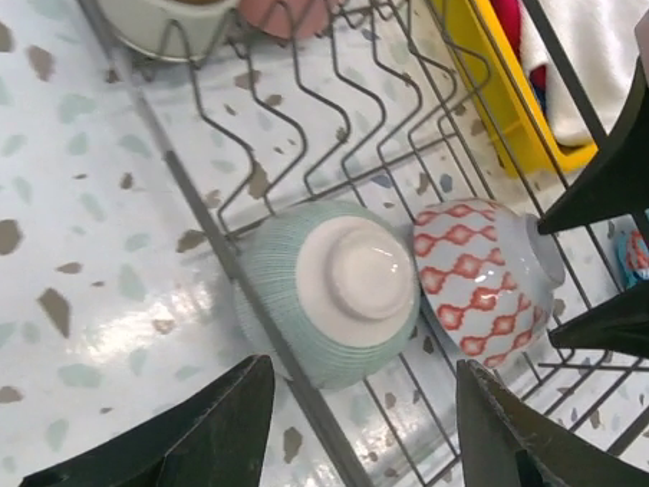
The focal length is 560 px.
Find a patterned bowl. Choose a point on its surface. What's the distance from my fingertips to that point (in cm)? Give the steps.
Where the fingertips would meet: at (362, 368), depth ≈ 14.8 cm
Patterned bowl: at (491, 272), depth ≈ 32.1 cm
Ahead = object depth - fingertip depth = 32.1 - 14.8 = 17.3 cm
Right of the fingertips ≈ 6.4 cm
Down from the fingertips ≈ -2.7 cm
Total distance = sqrt(ahead^2 + right^2 + down^2) = sqrt(17.3^2 + 6.4^2 + (-2.7)^2) = 18.6 cm
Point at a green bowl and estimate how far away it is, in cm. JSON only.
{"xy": [335, 365], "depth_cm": 29.5}
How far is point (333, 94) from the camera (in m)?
0.40
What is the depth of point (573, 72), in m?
0.36
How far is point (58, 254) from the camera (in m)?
0.29
